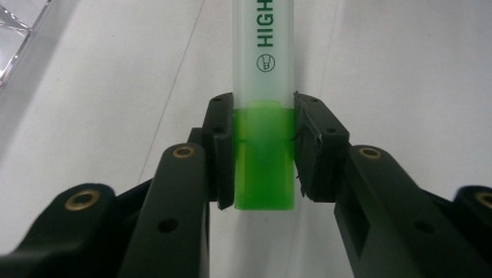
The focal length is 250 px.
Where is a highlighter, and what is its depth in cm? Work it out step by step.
Pixel: (263, 52)
Endpoints: (233, 105), (292, 105)
Apparent size = 292 − 233 = 59 px
Actual size ≈ 2.2 cm
Depth = focal length × actual size / apparent size = 250 × 2.2 / 59 = 9.3 cm
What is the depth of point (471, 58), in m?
0.161
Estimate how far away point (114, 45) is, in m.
0.171
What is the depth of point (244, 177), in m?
0.090
